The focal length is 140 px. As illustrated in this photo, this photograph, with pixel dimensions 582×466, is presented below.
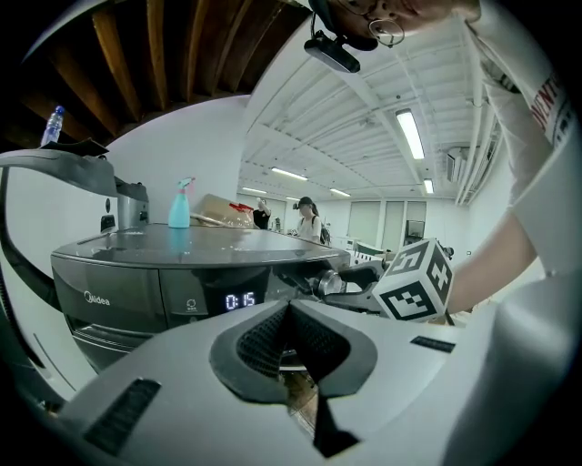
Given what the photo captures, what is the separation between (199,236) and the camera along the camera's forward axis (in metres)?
0.328

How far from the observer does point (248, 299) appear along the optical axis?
0.179 metres

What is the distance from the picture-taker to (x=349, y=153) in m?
2.817

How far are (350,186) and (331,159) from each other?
178.9 cm

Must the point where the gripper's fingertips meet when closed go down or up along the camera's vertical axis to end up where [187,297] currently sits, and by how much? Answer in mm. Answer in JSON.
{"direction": "down", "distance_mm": 25}

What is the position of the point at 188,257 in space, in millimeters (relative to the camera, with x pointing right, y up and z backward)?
(-138, -33, -161)

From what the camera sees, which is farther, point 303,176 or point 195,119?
point 303,176

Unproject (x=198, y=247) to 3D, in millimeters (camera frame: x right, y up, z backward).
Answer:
(-164, -26, -221)

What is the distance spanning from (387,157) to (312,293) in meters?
3.650

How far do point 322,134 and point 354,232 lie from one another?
382.3 cm

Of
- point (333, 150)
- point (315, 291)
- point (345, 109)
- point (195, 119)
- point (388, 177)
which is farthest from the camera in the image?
point (388, 177)

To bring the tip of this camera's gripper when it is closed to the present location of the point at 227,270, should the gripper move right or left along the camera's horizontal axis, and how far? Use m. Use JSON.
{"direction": "left", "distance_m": 0.087}

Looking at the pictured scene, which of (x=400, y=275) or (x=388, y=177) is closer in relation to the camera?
(x=400, y=275)

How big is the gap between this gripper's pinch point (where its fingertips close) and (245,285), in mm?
98

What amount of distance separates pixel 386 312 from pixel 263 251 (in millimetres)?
219

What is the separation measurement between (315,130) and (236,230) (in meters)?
2.592

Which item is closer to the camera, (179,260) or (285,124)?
(179,260)

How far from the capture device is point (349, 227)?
199.77 inches

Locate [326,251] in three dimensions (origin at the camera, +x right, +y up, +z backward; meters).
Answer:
(0.088, -0.045, -0.318)

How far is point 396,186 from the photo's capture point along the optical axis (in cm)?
375.2

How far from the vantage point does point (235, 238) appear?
0.369 metres

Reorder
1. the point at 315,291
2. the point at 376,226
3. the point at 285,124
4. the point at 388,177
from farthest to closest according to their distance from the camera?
the point at 376,226
the point at 388,177
the point at 285,124
the point at 315,291

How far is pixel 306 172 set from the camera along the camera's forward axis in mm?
4226

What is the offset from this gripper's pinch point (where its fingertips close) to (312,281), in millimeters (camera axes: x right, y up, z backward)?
(35, -40, -141)

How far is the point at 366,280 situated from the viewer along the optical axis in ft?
0.784

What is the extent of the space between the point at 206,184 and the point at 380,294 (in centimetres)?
178.6

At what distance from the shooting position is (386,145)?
6.976 ft
